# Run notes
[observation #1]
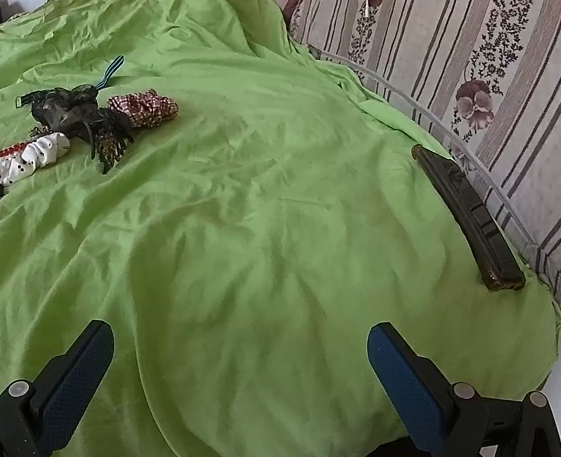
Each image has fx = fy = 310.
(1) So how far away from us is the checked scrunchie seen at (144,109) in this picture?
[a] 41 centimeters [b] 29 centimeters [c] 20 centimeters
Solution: b
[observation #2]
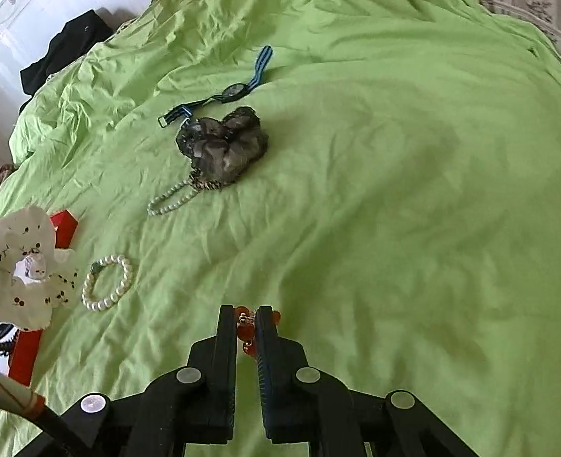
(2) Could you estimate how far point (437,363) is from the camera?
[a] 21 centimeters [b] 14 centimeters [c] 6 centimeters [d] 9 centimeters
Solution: b
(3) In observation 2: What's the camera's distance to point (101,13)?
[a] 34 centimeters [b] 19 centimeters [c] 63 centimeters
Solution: c
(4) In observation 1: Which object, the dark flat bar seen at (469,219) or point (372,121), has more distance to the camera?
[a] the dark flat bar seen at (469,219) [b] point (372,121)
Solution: b
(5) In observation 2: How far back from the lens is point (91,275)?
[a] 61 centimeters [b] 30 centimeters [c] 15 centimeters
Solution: b
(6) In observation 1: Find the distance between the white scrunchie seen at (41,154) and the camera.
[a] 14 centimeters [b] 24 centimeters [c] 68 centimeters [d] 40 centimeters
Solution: b
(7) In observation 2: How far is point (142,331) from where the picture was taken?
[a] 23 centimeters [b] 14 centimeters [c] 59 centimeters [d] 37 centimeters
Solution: a
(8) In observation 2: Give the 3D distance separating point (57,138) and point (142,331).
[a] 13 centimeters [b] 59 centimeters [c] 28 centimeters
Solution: b
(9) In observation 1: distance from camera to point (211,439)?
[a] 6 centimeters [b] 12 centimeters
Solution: b
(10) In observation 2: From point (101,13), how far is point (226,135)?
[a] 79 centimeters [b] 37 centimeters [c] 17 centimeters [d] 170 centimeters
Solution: a
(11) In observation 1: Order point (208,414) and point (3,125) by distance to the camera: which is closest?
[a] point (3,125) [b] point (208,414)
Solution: b
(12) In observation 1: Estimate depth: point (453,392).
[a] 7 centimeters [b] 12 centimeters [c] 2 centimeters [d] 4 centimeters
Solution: a
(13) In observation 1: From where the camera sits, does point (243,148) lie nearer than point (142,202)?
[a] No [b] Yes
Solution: a
